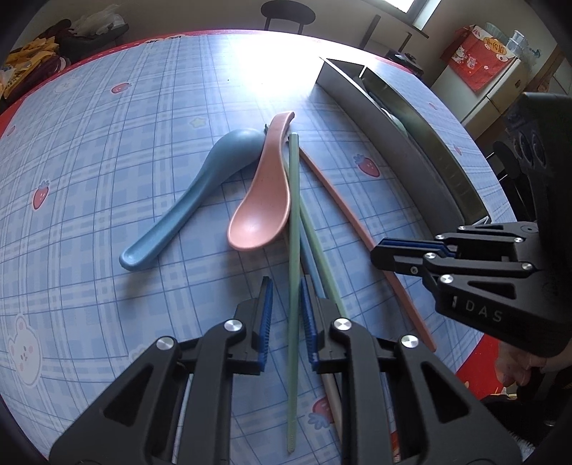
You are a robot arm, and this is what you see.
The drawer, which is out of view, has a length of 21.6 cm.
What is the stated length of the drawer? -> 21.6 cm
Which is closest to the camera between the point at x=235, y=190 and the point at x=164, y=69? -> point at x=235, y=190
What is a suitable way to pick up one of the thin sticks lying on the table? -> Pinch it gently near its middle.
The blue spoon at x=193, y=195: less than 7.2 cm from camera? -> no
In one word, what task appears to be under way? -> Sorting
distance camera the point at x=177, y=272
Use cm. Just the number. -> 12
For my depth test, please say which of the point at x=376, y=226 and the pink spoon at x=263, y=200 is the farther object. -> point at x=376, y=226
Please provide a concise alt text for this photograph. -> Black robotic grippers reach over pastel utensils on a blue checked tablecloth beside an open dark container.
